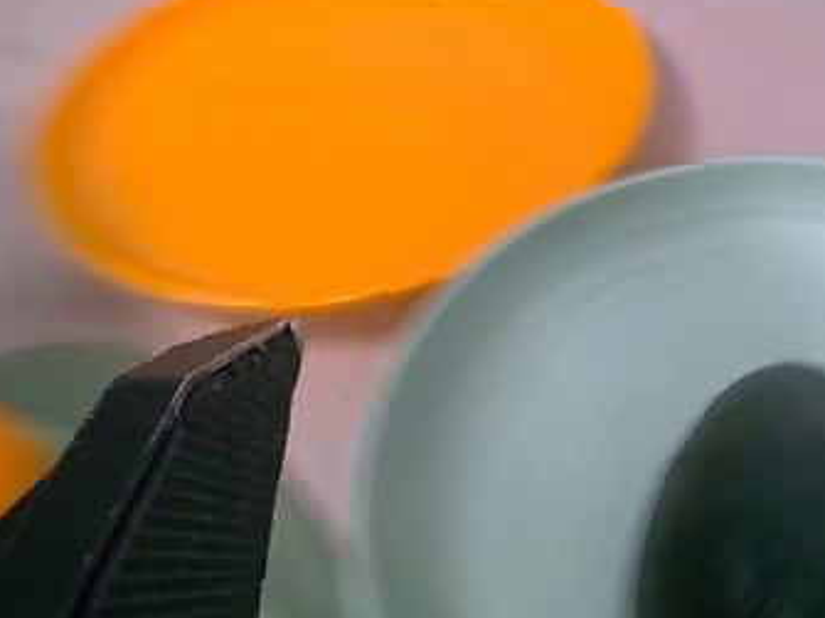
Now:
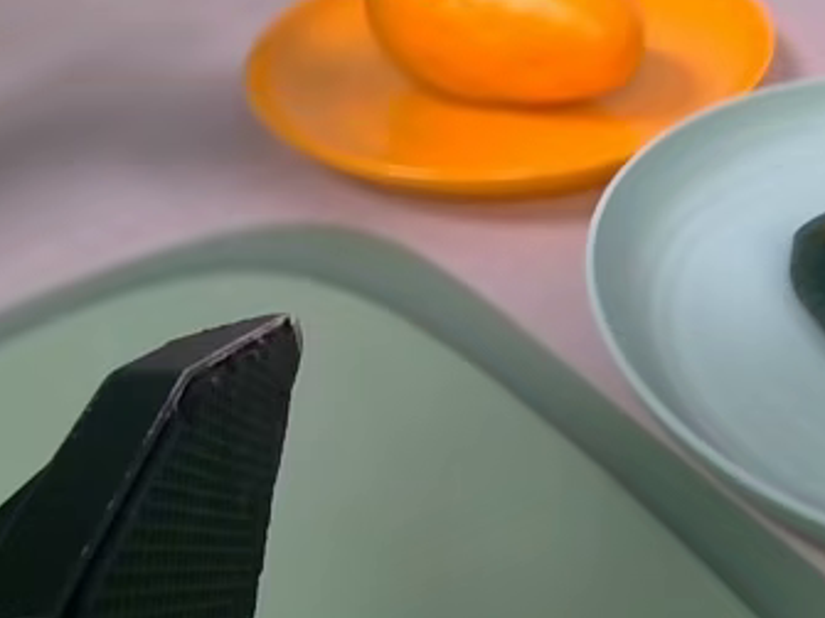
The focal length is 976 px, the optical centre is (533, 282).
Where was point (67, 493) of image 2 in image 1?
on the gripper
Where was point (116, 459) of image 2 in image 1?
on the gripper
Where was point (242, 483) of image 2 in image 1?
on the gripper
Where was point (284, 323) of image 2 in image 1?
on the gripper
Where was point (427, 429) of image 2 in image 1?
out of view
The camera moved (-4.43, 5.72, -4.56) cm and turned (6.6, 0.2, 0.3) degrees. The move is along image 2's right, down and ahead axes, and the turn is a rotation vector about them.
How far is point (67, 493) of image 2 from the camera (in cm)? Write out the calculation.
In image 1: it moves with the camera, so can't triangulate
Estimated depth ≈ 6.6 cm
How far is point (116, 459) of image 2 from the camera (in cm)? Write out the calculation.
In image 1: it moves with the camera, so can't triangulate
Estimated depth ≈ 6.8 cm
